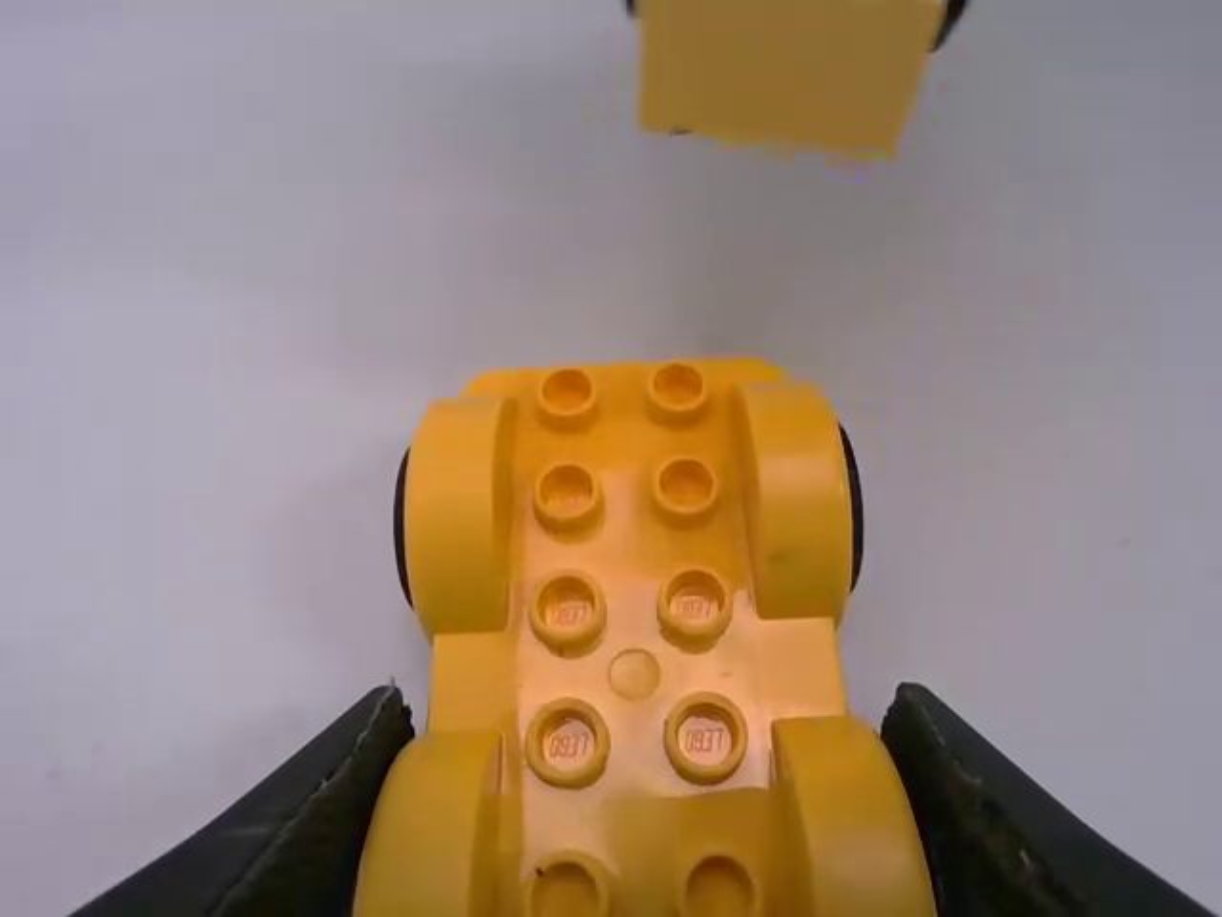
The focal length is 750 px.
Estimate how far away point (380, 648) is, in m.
0.115
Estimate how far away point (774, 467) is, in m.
0.091
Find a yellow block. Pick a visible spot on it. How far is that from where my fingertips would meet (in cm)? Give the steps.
Where the fingertips would meet: pixel (631, 736), depth ≈ 9.5 cm
Yellow block: pixel (760, 71), depth ≈ 8.6 cm
Ahead = object depth − fingertip depth = 8.6 − 9.5 = -0.9 cm
Right of the fingertips ≈ 1.5 cm
Down from the fingertips ≈ -8.0 cm
Distance = √(ahead² + right² + down²) = √((-0.9)² + 1.5² + (-8.0)²) = 8.2 cm
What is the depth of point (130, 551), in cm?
12.5
